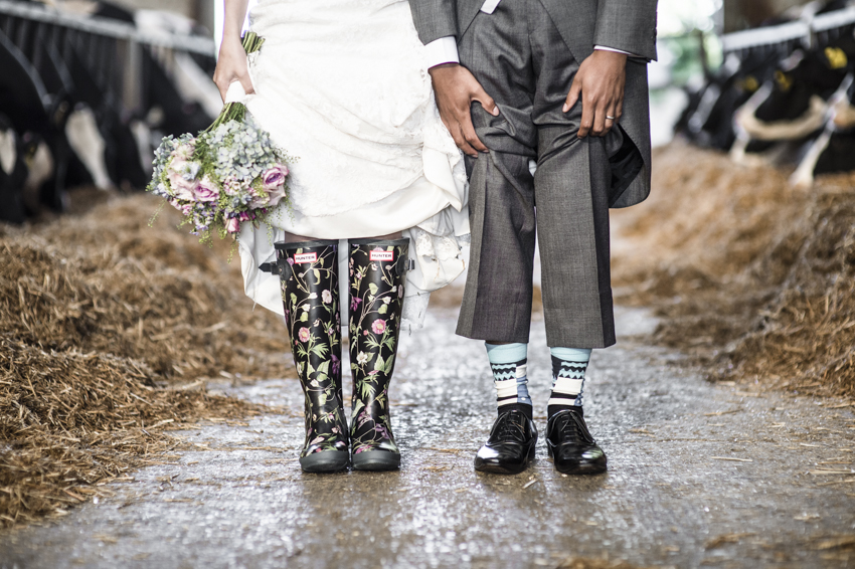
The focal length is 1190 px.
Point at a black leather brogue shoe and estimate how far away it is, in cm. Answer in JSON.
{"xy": [508, 444], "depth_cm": 201.6}
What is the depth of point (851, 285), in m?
2.729
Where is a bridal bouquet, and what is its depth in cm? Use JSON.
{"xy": [222, 171], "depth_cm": 198.2}
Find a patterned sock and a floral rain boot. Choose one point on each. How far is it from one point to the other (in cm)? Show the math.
Patterned sock: at (510, 376), depth ~ 214.5 cm
Floral rain boot: at (316, 346), depth ~ 207.5 cm
Difference across the image ~ 34.8 cm
Depth difference = 214.5 - 207.5 = 7.0 cm
Total distance = sqrt(difference across the image**2 + depth difference**2) = sqrt(34.8**2 + 7.0**2) = 35.5 cm
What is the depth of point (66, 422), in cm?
217.4
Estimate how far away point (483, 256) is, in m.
2.094
